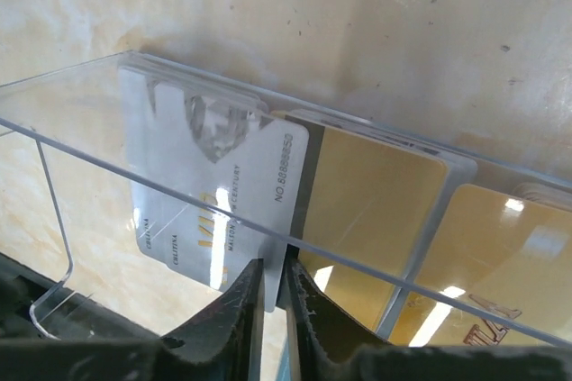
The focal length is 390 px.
**Along the viewing direction, how far away is the gold credit card at pixel (547, 267) in cm? Round it.**
11 cm

**Tell me the sideways offset of the gold credit card at pixel (547, 267) relative to the end effector. (in cm) Round it.**
Right by 8 cm

